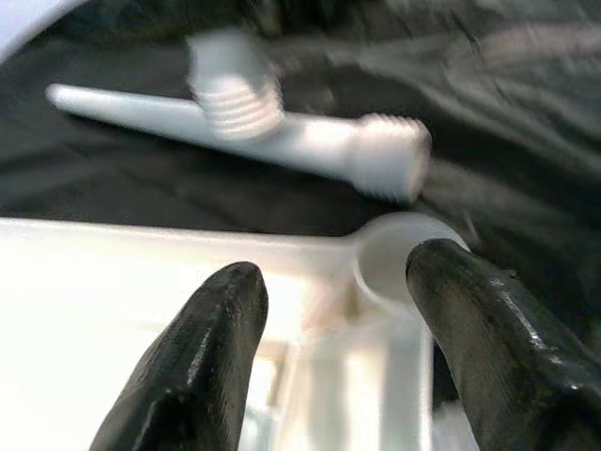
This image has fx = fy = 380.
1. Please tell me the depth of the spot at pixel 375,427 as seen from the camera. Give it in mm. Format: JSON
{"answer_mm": 144}
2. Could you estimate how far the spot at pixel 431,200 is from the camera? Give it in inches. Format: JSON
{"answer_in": 8.9}
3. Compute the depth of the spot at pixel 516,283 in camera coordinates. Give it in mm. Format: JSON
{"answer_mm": 73}
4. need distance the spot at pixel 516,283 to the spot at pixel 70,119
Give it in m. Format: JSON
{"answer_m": 0.398}
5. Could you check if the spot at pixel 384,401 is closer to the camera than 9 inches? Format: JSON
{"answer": true}
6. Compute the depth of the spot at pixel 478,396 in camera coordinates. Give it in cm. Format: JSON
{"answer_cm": 6.9}
